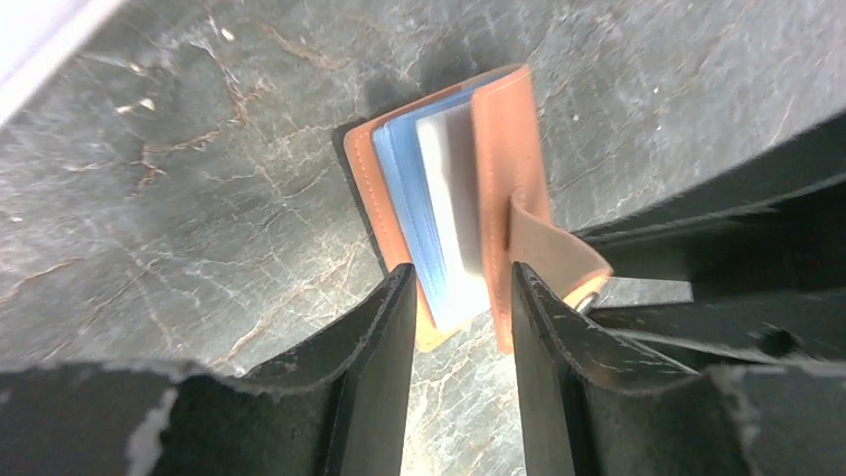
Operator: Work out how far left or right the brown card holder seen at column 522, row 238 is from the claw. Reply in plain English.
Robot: Relative to the jaws, the side-to-side position of the brown card holder seen at column 522, row 238 is 20 mm right.
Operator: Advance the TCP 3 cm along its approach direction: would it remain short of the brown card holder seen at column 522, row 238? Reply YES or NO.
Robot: NO
